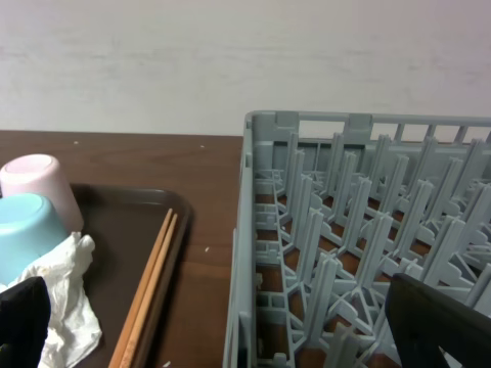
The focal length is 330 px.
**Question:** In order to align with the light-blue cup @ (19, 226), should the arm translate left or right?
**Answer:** Left

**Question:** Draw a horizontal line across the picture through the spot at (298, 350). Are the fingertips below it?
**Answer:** No

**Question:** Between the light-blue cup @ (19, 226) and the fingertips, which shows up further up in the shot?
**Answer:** The light-blue cup @ (19, 226)

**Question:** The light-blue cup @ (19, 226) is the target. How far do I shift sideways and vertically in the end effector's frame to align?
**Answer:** Left by 15.0 cm, down by 6.2 cm

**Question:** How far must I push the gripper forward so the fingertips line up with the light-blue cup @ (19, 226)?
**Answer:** 14.0 cm

